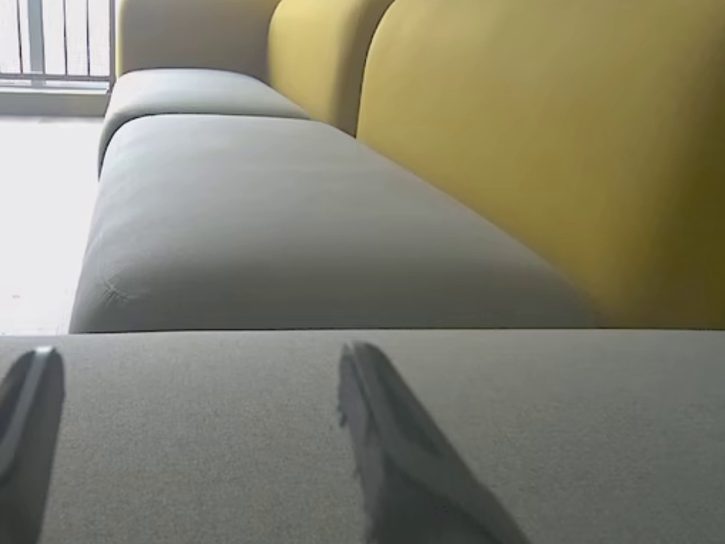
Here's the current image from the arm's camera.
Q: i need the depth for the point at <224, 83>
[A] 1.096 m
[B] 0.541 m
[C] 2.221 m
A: C
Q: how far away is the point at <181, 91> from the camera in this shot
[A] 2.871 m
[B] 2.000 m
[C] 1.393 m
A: B
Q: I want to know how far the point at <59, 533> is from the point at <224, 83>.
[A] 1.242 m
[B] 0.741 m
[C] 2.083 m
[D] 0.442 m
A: C
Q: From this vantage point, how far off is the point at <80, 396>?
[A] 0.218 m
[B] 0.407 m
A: B
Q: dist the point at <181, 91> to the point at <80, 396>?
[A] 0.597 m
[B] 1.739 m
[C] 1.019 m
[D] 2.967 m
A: B
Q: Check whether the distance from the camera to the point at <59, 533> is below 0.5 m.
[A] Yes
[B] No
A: A
